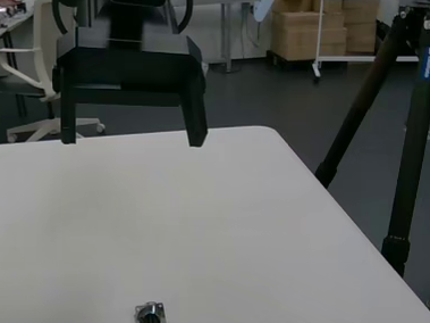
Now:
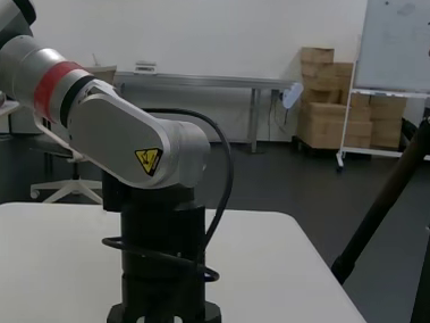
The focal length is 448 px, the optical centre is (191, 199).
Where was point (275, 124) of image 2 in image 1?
[248, 40]
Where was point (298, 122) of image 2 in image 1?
[272, 35]
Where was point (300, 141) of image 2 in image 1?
[275, 55]
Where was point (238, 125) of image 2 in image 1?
[211, 45]
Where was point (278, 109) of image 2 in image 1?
[250, 23]
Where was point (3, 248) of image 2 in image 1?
out of view
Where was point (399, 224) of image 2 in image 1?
[378, 129]
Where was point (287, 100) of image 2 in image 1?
[258, 13]
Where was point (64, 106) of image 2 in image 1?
moved
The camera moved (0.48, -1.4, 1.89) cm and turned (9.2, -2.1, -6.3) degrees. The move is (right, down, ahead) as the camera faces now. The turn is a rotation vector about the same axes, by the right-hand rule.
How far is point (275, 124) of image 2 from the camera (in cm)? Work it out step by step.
In image 1: (248, 40)
Lens distortion: small
Without the rotation = (248, 40) rotated by (-9.2, 2.1, 6.3) degrees = (275, 124)
Parallax in x = 275 - 275 = 0 px, too small to triangulate
Depth by eye ~ 552.1 cm
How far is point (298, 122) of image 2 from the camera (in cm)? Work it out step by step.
In image 1: (272, 35)
Lens distortion: small
Without the rotation = (272, 35) rotated by (-9.2, 2.1, 6.3) degrees = (298, 122)
Parallax in x = 298 - 298 = 0 px, too small to triangulate
Depth by eye ~ 548.6 cm
